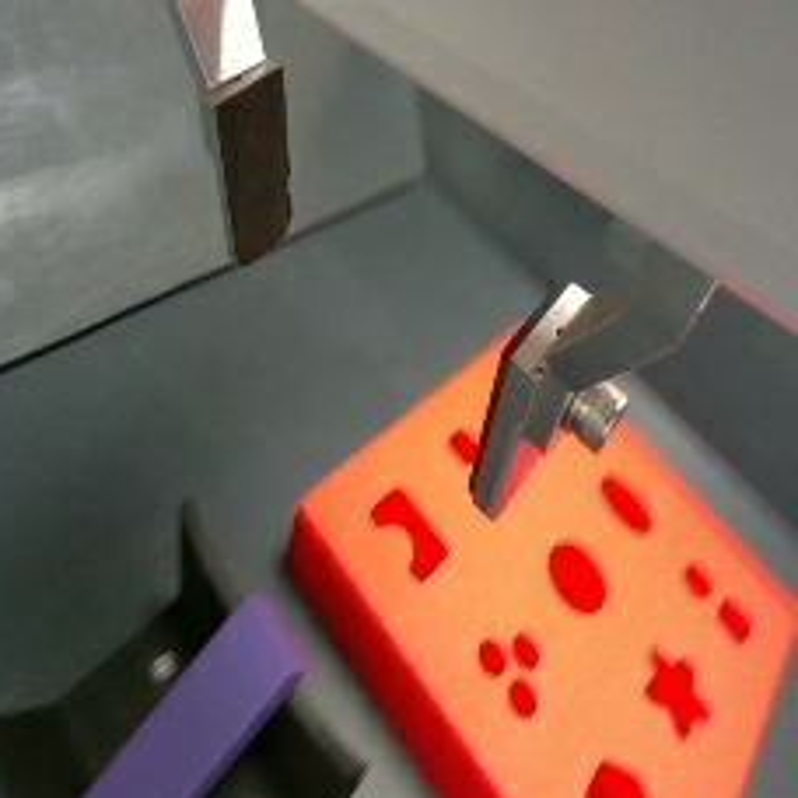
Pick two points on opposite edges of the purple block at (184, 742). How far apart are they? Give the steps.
Physical size ≈ 3.4 cm
Opposite edges: (151, 716), (219, 771)
Size in pixels = √((219 − 151)² + (771 − 716)²) = 87 px
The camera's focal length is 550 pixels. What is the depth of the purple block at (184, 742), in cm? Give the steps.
Distance = focal length × physical size / size in pixels = 550 × 3.4 / 87 = 21.5 cm
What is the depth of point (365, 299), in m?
0.474
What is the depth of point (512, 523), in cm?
32.3
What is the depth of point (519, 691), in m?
0.271
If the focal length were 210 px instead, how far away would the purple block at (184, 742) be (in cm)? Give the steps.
Distance = focal length × physical size / size in pixels = 210 × 3.4 / 87 = 8.2 cm
